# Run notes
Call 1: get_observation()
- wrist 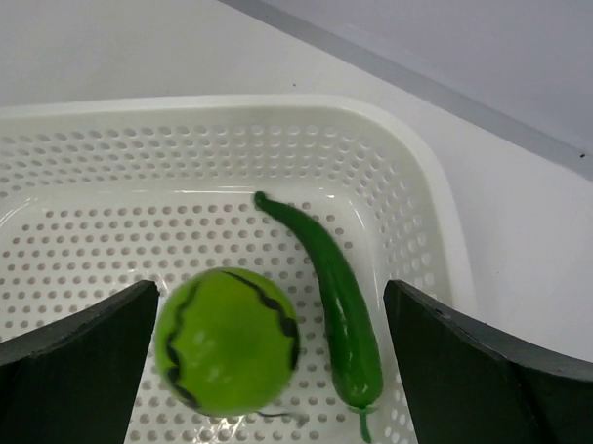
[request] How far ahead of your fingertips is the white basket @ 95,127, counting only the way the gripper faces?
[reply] Around 12.7 centimeters
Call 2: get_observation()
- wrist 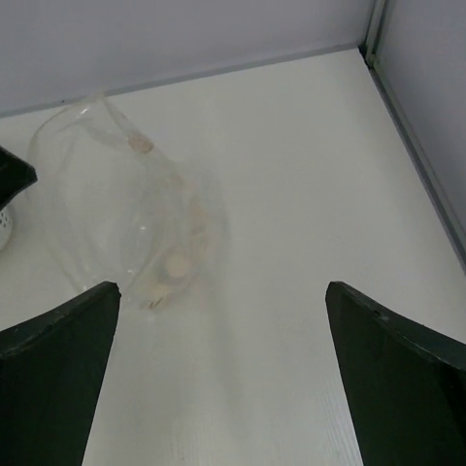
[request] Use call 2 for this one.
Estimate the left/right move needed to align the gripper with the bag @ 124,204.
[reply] Left 15.1 centimeters
